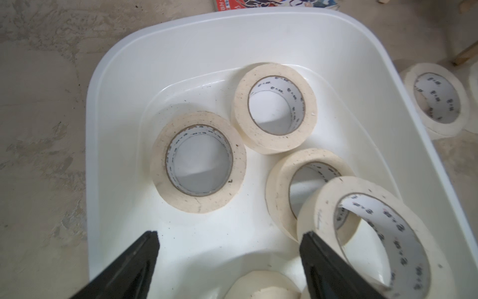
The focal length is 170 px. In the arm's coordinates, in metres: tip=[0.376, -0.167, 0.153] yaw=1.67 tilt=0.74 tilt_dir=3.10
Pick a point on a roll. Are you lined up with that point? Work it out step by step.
Roll: pixel (276, 78)
Where the gripper would land if it went straight down: (220, 213)
Offset right in the image ≈ 0.074 m
Offset up in the image ≈ 0.167 m
Image right, in the arm's axes = (cos(yaw), sin(yaw)) = (cos(1.67), sin(1.67)) = (-0.099, 0.995)
Image up, in the arm's axes = (-sin(yaw), cos(yaw)) = (-0.995, -0.099)
Move = offset right · image right + offset up · image up = 0.074 · (-0.099, 0.995) + 0.167 · (-0.995, -0.099) = (-0.173, 0.057) m
Goal = tip + move = (0.376, -0.167) + (-0.173, 0.057) = (0.203, -0.110) m
Distance to move = √((-0.173)² + 0.057²) = 0.182 m
Lined up (within 0.02 m)? 0.182 ≥ 0.02, so no
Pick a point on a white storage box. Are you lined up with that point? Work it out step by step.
White storage box: pixel (175, 70)
Where the gripper would land if it went straight down: (220, 213)
Offset right in the image ≈ -0.064 m
Offset up in the image ≈ 0.173 m
Image right, in the arm's axes = (cos(yaw), sin(yaw)) = (cos(1.67), sin(1.67)) = (-0.099, 0.995)
Image up, in the arm's axes = (-sin(yaw), cos(yaw)) = (-0.995, -0.099)
Move = offset right · image right + offset up · image up = -0.064 · (-0.099, 0.995) + 0.173 · (-0.995, -0.099) = (-0.166, -0.081) m
Goal = tip + move = (0.376, -0.167) + (-0.166, -0.081) = (0.210, -0.248) m
Distance to move = √((-0.166)² + (-0.081)²) = 0.185 m
Lined up (within 0.02 m)? 0.185 ≥ 0.02, so no
